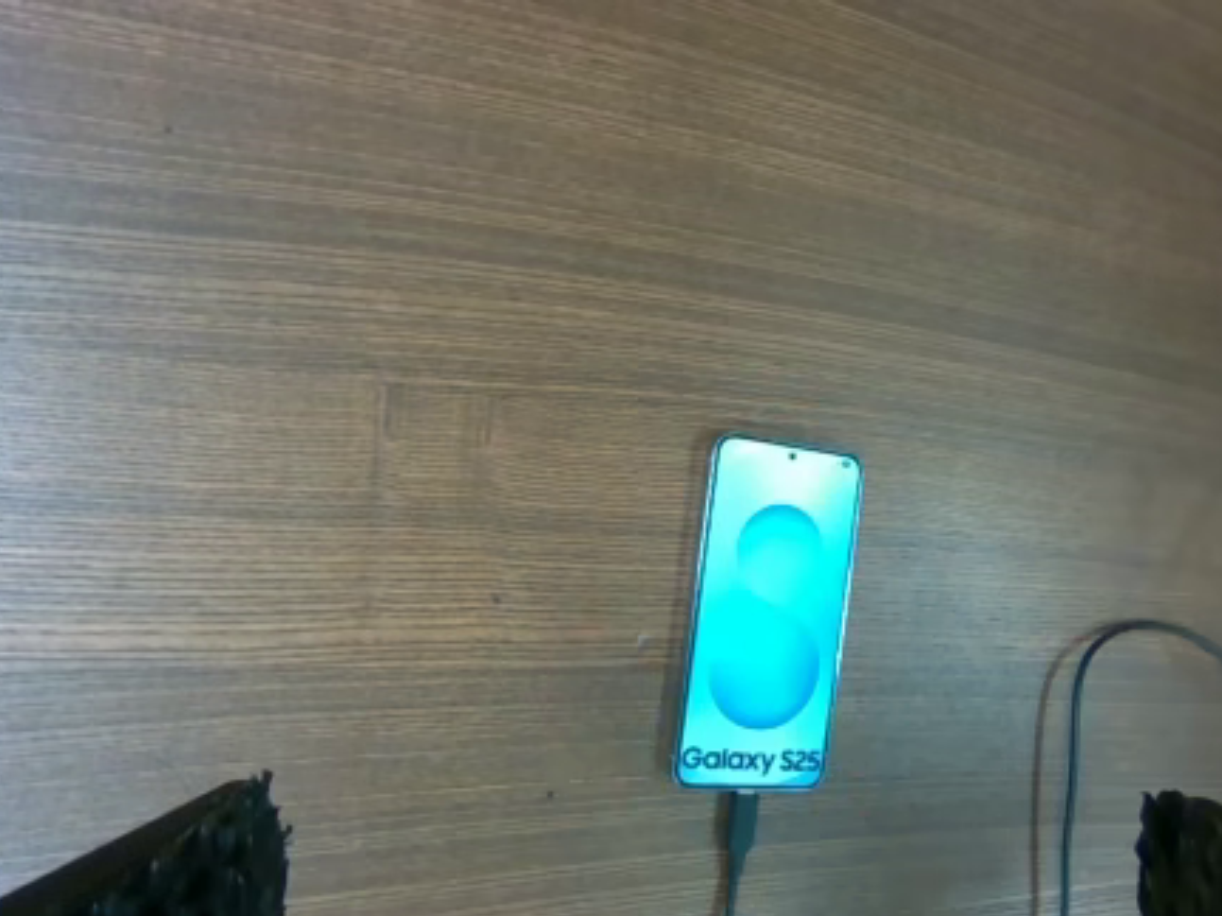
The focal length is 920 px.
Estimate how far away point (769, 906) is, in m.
0.401
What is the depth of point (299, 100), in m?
0.318
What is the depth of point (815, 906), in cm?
41.0
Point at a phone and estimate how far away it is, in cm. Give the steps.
Location: (781, 506)
Endpoints: (749, 787), (789, 446)
Span in the image = √((789 - 749)² + (787 - 446)²) = 343 px
Real span ≈ 14.4 cm
Depth = focal length × real span / span in the image = 920 × 14.4 / 343 = 38.6 cm
